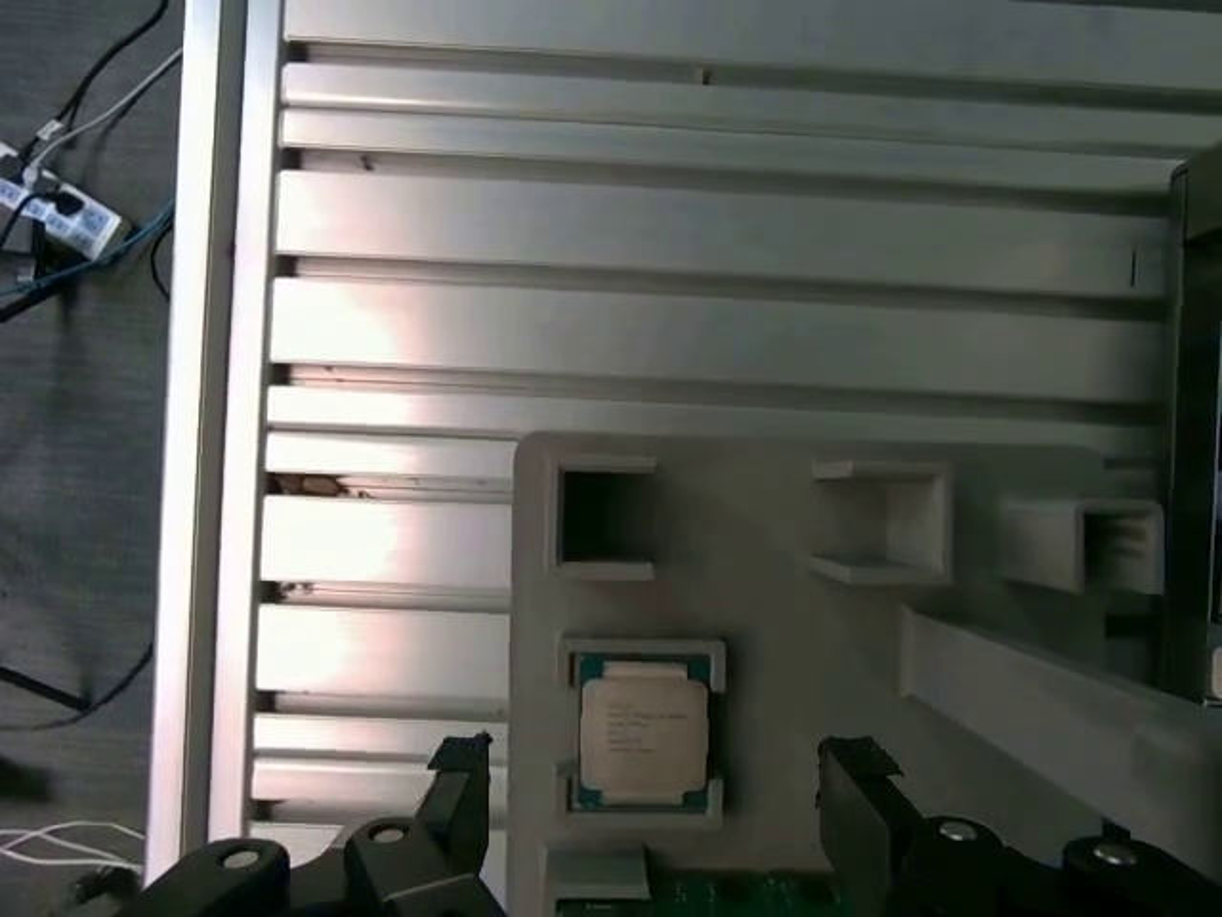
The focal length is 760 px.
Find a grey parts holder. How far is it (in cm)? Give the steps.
Pixel: (787, 554)
Endpoints: (805, 869), (813, 442)
Size in pixels = sqrt((813 - 805)^2 + (869 - 442)^2) = 427 px
Real size: about 15.5 cm
Depth = focal length * real size / size in pixels = 760 * 15.5 / 427 = 27.6 cm
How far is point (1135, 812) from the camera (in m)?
0.148
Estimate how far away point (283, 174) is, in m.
0.274
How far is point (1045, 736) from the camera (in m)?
0.184
